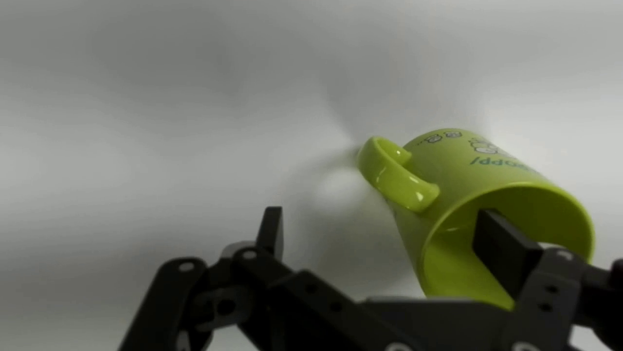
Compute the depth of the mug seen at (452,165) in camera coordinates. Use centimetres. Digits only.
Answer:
19.1
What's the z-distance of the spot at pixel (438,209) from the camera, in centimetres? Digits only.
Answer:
17.2
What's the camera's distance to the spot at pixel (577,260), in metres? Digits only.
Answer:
0.113
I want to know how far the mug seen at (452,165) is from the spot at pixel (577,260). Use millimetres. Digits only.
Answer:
85
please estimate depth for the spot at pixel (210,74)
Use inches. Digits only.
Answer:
9.1
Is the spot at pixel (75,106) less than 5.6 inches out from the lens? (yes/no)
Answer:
No.
